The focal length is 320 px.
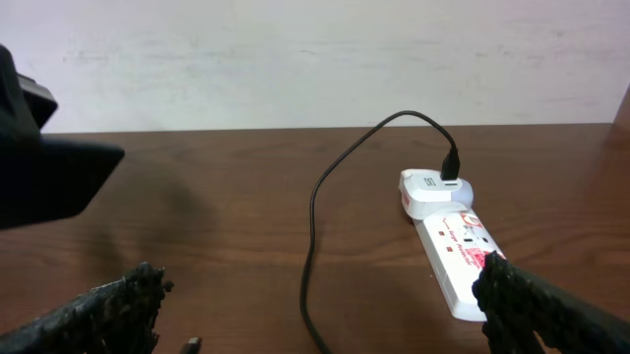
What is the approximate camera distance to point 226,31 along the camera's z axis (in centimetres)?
52.6

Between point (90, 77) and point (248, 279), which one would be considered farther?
point (90, 77)

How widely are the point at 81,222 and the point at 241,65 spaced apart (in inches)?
13.39

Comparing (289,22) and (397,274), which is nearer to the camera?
(397,274)

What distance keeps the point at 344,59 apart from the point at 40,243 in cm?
49.7

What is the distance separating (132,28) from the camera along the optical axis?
524mm

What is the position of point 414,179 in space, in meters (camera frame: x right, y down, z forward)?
(0.113, 0.004, 0.353)

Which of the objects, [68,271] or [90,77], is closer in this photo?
[68,271]

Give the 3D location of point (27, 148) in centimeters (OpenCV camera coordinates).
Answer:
(-16.6, -1.6, 18.4)

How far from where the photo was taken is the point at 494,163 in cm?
47.3

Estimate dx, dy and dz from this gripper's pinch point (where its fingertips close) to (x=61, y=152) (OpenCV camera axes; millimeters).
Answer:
(-161, -50, 109)

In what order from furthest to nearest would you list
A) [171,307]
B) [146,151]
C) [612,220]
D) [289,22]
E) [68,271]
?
[146,151] → [289,22] → [612,220] → [68,271] → [171,307]

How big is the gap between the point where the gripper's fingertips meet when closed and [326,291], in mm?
211

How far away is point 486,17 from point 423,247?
407 mm

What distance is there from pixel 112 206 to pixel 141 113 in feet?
0.80

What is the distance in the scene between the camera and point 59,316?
6.3 cm

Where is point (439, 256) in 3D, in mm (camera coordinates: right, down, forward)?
(116, 74, 291)

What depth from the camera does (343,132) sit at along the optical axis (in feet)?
1.94

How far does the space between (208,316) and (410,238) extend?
21.6cm

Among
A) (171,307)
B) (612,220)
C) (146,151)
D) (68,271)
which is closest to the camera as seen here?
(171,307)

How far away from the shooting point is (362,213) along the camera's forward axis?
1.269ft

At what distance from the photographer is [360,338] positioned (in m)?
0.25

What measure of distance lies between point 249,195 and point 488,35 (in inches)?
18.28

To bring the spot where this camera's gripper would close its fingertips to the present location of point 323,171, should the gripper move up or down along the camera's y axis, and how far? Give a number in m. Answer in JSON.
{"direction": "up", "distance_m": 0.041}

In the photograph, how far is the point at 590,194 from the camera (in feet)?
1.31

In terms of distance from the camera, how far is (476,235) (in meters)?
0.30

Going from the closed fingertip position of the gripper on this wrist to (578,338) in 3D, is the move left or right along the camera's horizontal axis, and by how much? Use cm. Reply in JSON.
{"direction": "right", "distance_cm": 5.1}
